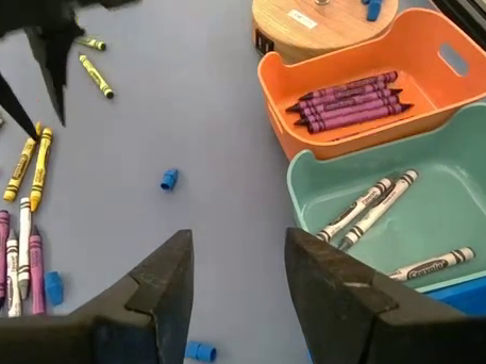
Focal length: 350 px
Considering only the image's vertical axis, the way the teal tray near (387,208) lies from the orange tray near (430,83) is down.
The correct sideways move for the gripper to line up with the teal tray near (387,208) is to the right.
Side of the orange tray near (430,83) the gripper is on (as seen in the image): left
